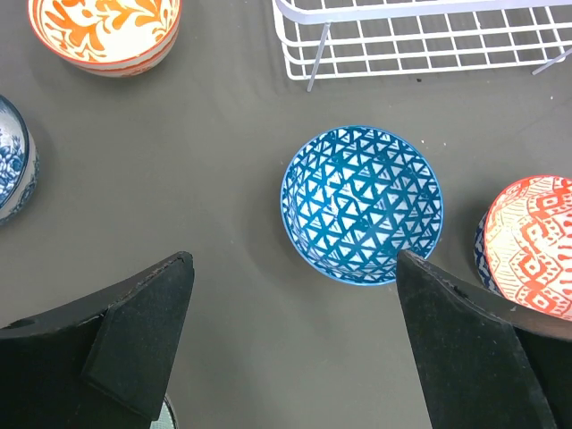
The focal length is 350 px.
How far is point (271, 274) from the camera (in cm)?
28.7
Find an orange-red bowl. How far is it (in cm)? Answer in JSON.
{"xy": [534, 246], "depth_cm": 29.6}
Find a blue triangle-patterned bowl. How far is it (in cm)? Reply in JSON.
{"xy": [362, 204], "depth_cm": 29.5}
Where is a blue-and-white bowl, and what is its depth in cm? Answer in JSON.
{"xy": [11, 161], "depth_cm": 28.1}
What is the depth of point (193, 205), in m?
0.296
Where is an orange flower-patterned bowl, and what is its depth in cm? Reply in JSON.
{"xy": [105, 34], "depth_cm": 31.1}
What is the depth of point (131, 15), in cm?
31.5
